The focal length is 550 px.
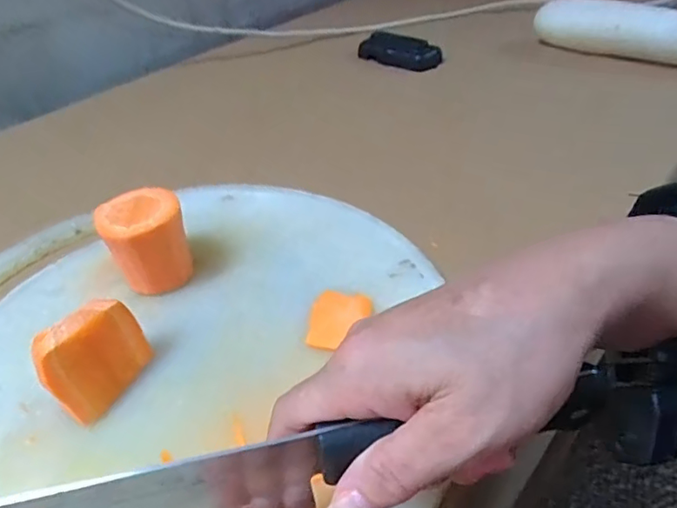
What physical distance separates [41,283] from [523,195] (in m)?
0.645

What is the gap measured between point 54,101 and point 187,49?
0.677 ft

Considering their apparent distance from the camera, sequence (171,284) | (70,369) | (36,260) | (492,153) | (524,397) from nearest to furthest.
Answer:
(524,397) < (70,369) < (171,284) < (36,260) < (492,153)

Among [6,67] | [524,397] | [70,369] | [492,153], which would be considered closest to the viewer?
[524,397]

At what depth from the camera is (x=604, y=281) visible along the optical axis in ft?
0.582

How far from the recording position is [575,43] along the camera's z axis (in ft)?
2.213

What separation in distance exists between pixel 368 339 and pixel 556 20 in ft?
2.076

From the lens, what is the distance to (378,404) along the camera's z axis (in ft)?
0.577

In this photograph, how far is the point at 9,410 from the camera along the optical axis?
297mm

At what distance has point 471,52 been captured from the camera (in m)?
0.688

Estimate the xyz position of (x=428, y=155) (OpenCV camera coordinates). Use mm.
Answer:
(130, -143, 793)

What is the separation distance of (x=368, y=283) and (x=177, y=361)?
128mm

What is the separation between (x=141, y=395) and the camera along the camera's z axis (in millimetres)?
297

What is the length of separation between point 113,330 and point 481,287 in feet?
0.670

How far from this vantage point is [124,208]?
35.0cm

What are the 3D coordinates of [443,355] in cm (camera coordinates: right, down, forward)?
(3.2, 3.1, 16.6)

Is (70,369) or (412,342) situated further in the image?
(70,369)

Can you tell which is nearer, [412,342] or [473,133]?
[412,342]

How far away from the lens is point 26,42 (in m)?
0.653

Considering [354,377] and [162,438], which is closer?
[354,377]

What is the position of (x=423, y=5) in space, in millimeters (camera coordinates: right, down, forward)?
(175, -511, 1127)

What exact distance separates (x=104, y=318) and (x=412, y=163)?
23.49 inches

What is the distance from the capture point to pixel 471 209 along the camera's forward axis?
0.844 metres
